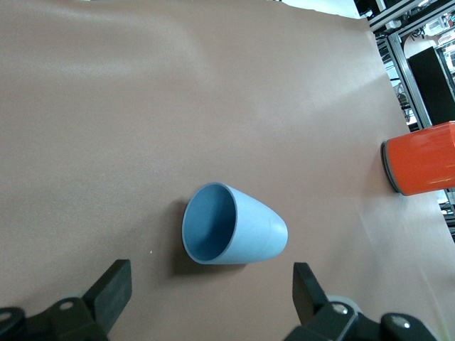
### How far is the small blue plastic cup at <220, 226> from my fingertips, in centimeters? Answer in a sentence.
The distance from the fingertips to the small blue plastic cup at <220, 226> is 14.0 cm.

